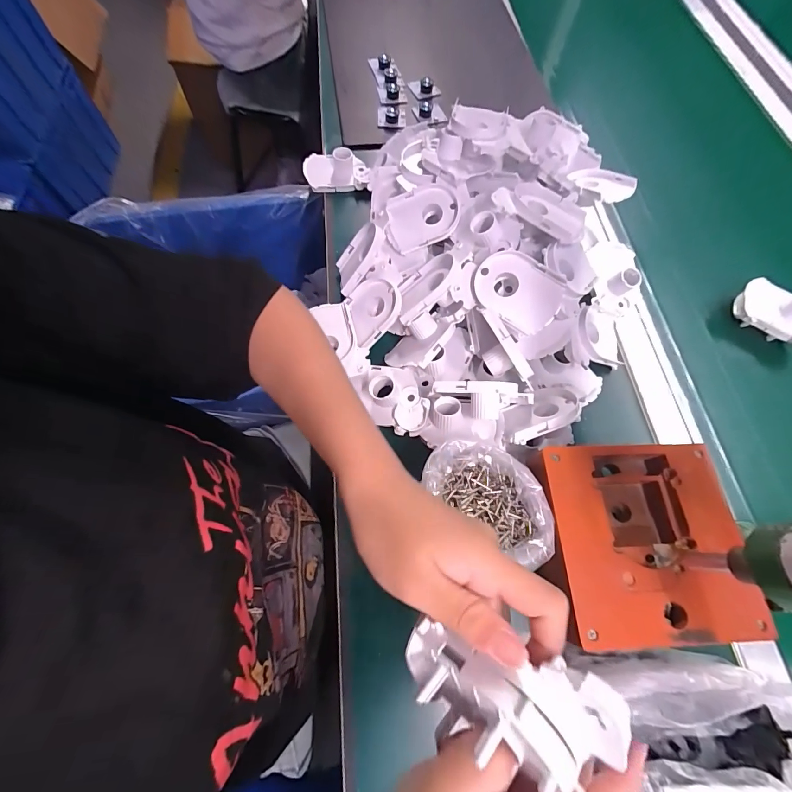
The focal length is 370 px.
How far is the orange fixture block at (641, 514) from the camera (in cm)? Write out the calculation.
Edge pixels: (531, 459), (775, 639)
Actual size ≈ 25.4 cm
Apparent size = √((775 - 531)² + (639 - 459)²) = 303 px
Distance from the camera = focal length · actual size / apparent size = 370 · 25.4 / 303 = 31.0 cm
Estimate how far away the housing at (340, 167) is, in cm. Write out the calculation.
Edge pixels: (302, 170), (370, 170)
Actual size ≈ 9.7 cm
Apparent size = 370 - 302 = 68 px
Distance from the camera = focal length · actual size / apparent size = 370 · 9.7 / 68 = 52.8 cm
